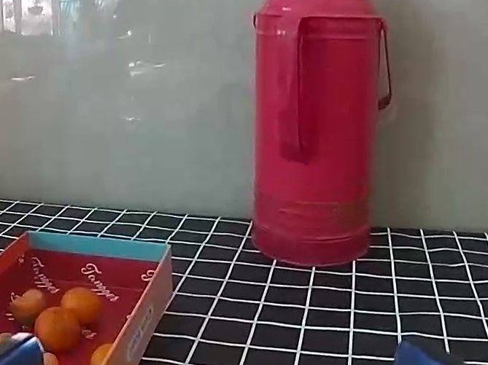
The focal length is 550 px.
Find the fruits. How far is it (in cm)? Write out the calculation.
Location: (59, 326)
Edges: (44, 309), (71, 349)
Size in pixels = sqrt((71 - 44)^2 + (349 - 309)^2) = 48 px
Physical size: about 4.2 cm
Distance = focal length * physical size / size in pixels = 550 * 4.2 / 48 = 48.1 cm
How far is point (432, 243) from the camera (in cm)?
65.8
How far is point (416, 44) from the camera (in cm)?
63.9
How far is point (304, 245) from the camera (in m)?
0.610
